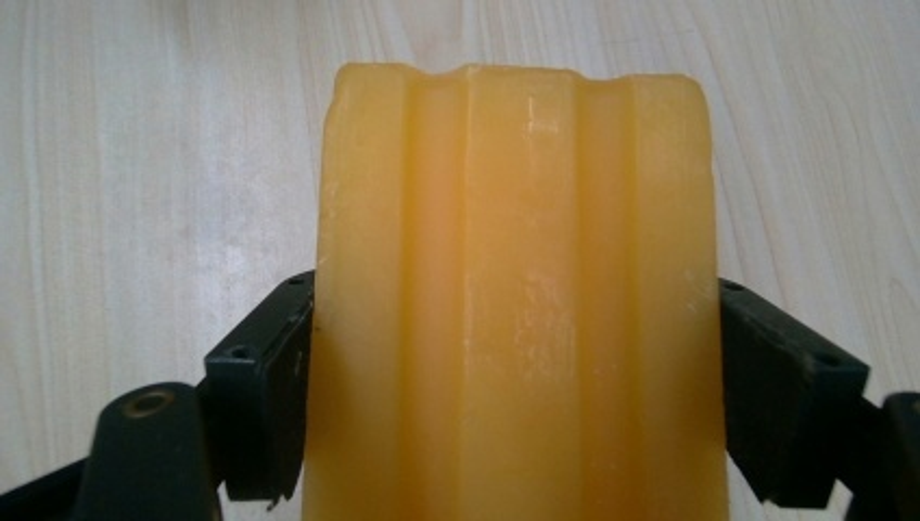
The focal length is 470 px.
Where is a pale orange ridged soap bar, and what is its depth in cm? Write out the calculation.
Pixel: (515, 376)
Opposite edges: (317, 293), (717, 293)
Apparent size = 717 - 317 = 400 px
Actual size ≈ 6.4 cm
Distance from the camera = focal length · actual size / apparent size = 470 · 6.4 / 400 = 7.5 cm
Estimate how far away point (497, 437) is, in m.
0.071
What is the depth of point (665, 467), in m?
0.072
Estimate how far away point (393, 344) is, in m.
0.074
